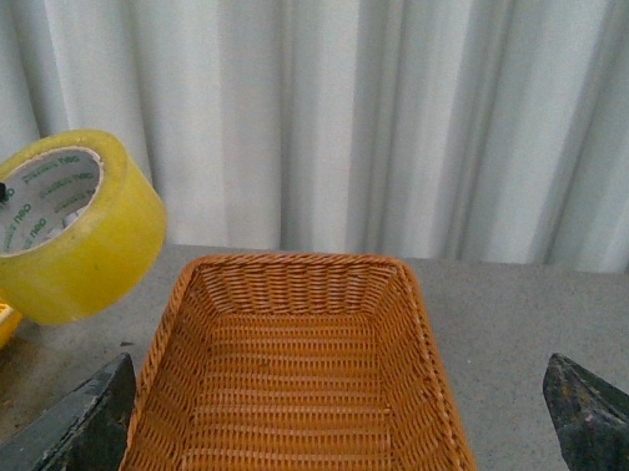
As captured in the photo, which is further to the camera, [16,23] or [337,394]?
[16,23]

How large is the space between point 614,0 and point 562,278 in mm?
329

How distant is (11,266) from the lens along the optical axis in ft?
0.777

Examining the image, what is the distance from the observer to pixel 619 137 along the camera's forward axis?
623 millimetres

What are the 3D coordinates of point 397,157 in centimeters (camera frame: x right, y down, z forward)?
(10.8, -10.2, 66.1)

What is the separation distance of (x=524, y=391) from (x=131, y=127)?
0.539 m

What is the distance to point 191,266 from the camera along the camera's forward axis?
0.535 m

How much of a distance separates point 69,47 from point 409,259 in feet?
1.660

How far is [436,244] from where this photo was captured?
69.7 cm

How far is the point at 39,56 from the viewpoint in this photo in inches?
23.71

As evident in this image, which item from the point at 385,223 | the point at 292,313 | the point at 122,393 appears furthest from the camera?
the point at 385,223

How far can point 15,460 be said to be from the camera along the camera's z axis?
0.214 feet

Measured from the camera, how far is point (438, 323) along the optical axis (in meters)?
0.570

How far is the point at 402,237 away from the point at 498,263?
13.7cm

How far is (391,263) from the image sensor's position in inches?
21.37

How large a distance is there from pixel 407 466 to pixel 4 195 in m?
0.336

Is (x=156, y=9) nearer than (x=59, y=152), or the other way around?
(x=59, y=152)

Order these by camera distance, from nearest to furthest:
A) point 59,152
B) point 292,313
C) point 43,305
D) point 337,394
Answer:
point 43,305 → point 59,152 → point 337,394 → point 292,313

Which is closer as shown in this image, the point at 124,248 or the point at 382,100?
the point at 124,248

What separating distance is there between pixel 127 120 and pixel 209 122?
0.103m

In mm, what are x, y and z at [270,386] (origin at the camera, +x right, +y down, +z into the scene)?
(-41, 141, 456)

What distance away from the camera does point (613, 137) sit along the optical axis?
62.8cm

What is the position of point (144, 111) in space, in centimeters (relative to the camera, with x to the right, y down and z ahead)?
(-21.9, -15.9, 63.2)
